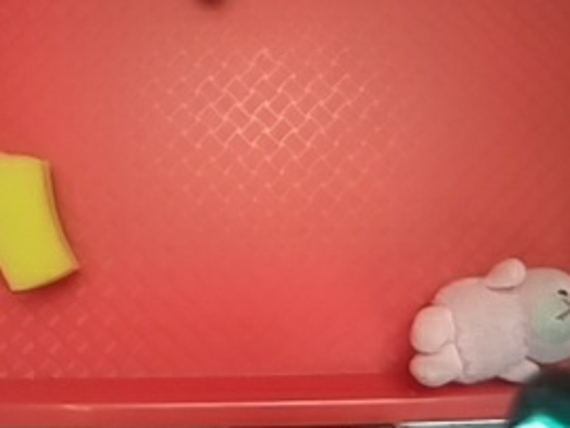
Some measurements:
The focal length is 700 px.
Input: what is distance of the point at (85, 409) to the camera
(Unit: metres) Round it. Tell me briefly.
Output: Depth: 0.27 m.
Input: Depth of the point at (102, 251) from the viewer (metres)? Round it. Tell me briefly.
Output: Maybe 0.29 m.
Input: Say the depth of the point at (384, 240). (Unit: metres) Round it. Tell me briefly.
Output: Looks like 0.30 m.
